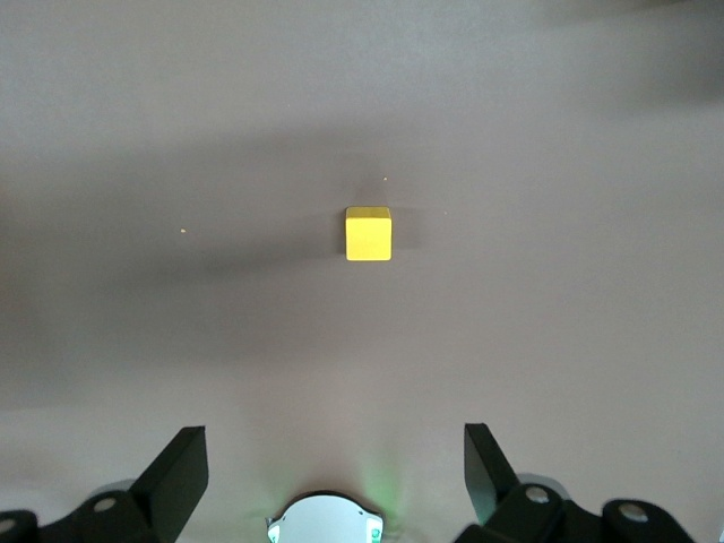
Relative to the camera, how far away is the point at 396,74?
461 mm

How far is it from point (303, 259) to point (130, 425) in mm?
377

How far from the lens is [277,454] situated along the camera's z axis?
0.67 meters

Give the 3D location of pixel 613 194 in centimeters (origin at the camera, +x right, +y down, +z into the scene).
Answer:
(29.5, -9.4, 51.5)

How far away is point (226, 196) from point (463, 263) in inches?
11.68

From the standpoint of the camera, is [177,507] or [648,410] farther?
[648,410]

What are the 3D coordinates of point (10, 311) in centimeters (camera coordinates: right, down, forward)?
(-46.0, 5.0, 56.4)

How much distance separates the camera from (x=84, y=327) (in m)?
0.57

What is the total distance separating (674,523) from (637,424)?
2.240 feet

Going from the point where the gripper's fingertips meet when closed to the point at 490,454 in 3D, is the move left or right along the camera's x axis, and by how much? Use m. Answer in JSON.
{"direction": "right", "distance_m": 0.047}

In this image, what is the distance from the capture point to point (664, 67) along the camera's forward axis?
0.46 m

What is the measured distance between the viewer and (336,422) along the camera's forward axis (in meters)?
0.64

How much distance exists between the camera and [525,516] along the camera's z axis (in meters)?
0.10

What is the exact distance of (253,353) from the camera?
1.953 feet

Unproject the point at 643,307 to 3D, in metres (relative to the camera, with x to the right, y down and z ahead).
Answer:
(0.369, 0.045, 0.576)

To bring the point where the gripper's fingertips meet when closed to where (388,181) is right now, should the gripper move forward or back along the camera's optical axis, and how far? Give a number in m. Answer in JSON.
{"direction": "forward", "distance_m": 0.343}

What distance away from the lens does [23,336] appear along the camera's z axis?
57.8cm

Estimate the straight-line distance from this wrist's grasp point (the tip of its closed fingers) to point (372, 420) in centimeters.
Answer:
50.6

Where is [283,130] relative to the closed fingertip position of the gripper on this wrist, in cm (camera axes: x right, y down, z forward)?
(-7.9, -21.7, 31.9)

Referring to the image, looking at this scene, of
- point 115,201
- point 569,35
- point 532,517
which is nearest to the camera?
point 532,517

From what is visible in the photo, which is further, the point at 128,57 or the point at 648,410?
the point at 648,410

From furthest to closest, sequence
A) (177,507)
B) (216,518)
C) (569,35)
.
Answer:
1. (216,518)
2. (569,35)
3. (177,507)

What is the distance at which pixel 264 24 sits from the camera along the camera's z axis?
1.445 feet

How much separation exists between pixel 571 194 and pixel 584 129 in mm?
73

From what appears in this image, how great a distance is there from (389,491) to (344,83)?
0.61 metres

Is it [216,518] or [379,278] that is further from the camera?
[216,518]

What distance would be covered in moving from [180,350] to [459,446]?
1.421 feet
